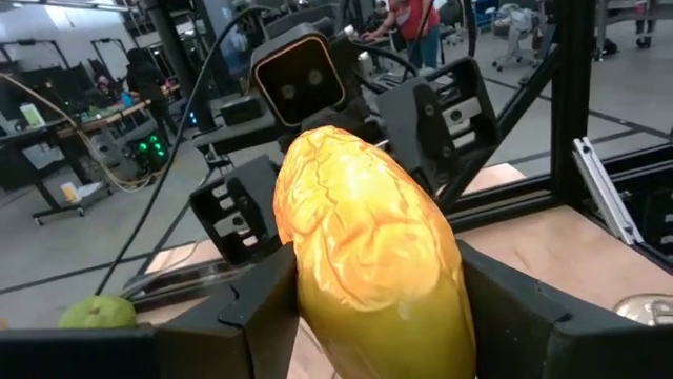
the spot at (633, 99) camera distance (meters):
2.72
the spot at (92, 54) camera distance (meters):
4.31
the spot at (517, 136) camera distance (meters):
2.62
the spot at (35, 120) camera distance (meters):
3.34
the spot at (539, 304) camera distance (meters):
0.06
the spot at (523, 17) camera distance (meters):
4.29
